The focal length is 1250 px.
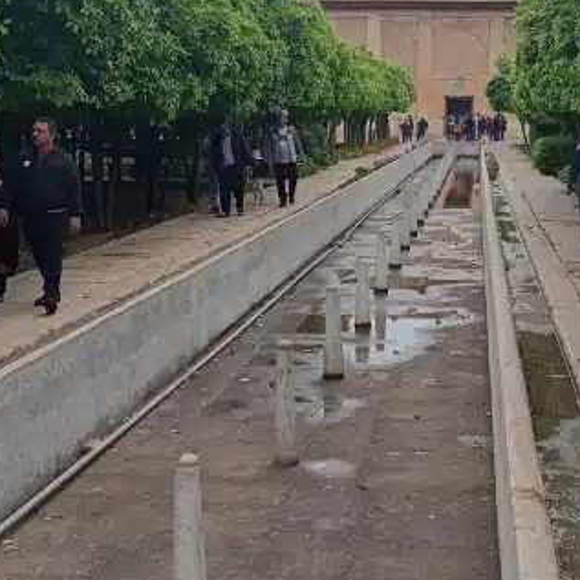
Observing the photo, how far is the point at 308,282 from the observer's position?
706 inches

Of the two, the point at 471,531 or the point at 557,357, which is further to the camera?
the point at 557,357

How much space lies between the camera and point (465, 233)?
25335mm

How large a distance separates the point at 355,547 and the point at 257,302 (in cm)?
884

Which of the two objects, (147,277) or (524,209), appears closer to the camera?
(147,277)

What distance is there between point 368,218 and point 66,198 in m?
18.2

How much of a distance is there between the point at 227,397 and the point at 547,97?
15272 millimetres

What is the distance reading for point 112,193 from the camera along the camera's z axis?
898 inches

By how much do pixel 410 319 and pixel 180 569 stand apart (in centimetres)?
922

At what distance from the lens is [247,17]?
80.2ft

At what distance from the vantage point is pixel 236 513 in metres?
7.31

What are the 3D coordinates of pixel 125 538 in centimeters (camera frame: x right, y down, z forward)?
(-90, 137, 693)

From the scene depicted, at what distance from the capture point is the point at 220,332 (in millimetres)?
13276

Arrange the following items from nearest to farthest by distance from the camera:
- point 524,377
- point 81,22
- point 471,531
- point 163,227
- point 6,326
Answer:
point 471,531 < point 524,377 < point 6,326 < point 81,22 < point 163,227

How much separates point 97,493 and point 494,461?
2.50 meters

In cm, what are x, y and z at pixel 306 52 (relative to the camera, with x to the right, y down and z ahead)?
(42, -581, 3104)

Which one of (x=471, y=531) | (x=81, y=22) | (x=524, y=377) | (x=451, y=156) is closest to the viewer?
(x=471, y=531)

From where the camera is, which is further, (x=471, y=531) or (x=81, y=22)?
(x=81, y=22)

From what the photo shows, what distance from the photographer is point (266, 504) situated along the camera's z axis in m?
7.49

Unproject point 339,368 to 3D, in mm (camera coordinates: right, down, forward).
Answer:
(439, 700, 11129)

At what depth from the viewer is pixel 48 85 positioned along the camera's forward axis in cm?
1390

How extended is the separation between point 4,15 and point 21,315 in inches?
145

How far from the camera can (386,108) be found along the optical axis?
65.0 m
